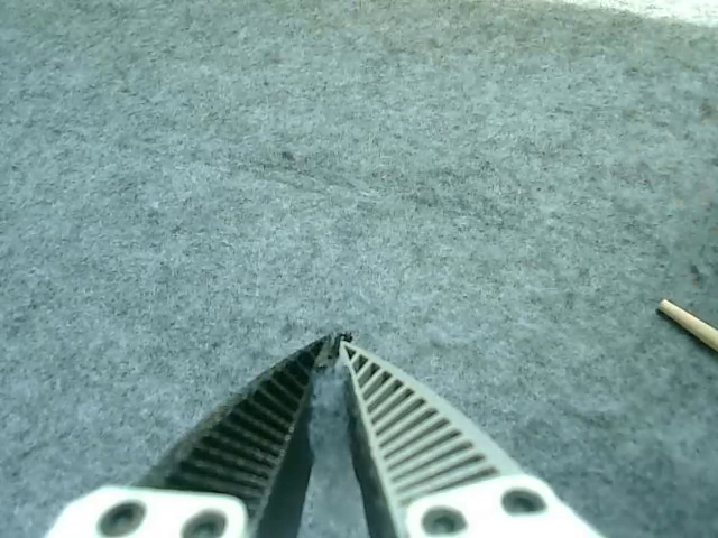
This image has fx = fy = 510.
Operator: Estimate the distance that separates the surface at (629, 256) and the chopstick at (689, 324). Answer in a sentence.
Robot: From the surface at (629, 256) to the chopstick at (689, 324) it is 3.0 centimeters.
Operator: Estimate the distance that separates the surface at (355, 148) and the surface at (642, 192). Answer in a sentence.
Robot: From the surface at (355, 148) to the surface at (642, 192) it is 11.5 centimeters.
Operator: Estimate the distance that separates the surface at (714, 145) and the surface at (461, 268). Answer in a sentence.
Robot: From the surface at (714, 145) to the surface at (461, 268) it is 11.4 centimeters.
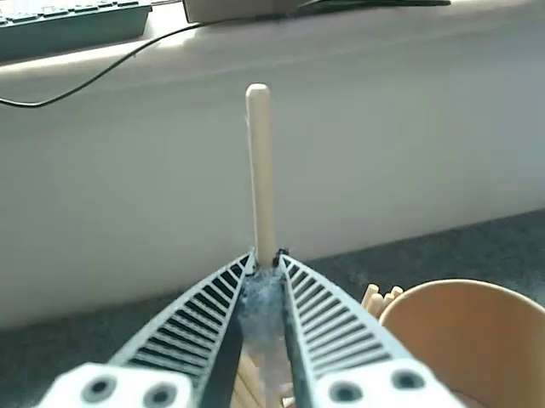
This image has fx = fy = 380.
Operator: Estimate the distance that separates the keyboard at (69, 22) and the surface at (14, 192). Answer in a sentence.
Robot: From the keyboard at (69, 22) to the surface at (14, 192) it is 16.7 centimeters.
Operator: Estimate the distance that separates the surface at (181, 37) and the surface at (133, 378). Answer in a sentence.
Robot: From the surface at (181, 37) to the surface at (133, 378) it is 25.1 centimeters.
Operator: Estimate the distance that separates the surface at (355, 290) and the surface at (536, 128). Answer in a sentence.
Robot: From the surface at (355, 290) to the surface at (536, 128) it is 25.5 centimeters.
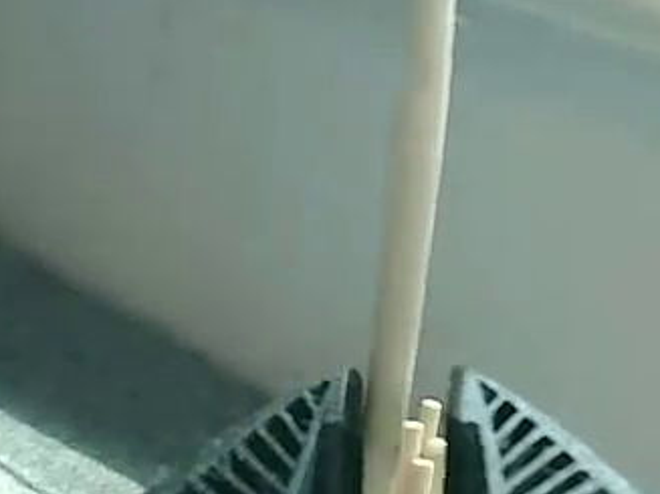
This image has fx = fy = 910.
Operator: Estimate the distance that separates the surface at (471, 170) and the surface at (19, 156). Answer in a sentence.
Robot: From the surface at (471, 170) to the surface at (19, 156) it is 32.2 centimeters.
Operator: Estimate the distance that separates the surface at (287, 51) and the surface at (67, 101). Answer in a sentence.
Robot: From the surface at (287, 51) to the surface at (67, 101) it is 17.2 centimeters.
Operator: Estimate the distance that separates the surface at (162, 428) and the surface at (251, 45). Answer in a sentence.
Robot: From the surface at (162, 428) to the surface at (251, 45) it is 19.7 centimeters.
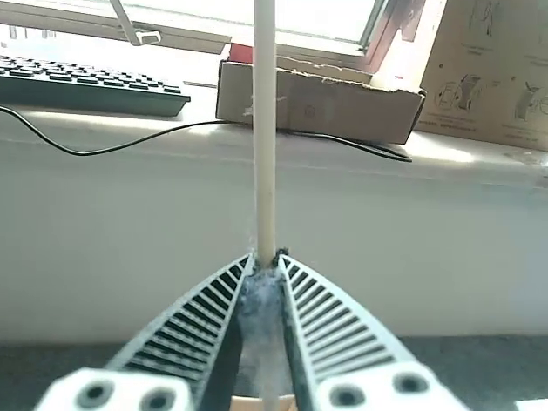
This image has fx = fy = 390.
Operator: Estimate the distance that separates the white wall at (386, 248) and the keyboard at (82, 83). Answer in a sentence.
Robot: From the white wall at (386, 248) to the keyboard at (82, 83) it is 36.1 centimeters.
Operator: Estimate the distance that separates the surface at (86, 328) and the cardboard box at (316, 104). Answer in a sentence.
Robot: From the surface at (86, 328) to the cardboard box at (316, 104) it is 35.7 centimeters.
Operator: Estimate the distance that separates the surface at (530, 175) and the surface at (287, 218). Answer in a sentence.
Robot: From the surface at (530, 175) to the surface at (287, 218) it is 27.3 centimeters.
